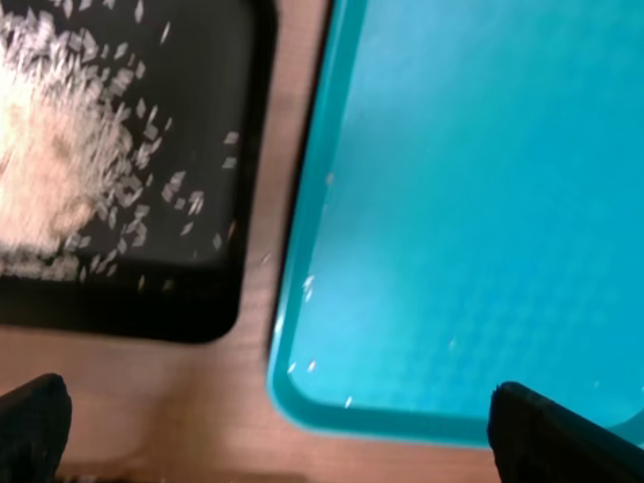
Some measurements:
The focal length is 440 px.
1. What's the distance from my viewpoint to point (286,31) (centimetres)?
It's about 21.4 centimetres away.
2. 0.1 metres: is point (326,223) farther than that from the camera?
Yes.
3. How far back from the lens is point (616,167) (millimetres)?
The depth is 263 millimetres.
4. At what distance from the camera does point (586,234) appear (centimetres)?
The camera is 27.8 centimetres from point (586,234).
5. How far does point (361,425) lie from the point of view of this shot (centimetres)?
About 30.2 centimetres.
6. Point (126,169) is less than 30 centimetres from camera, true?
Yes.
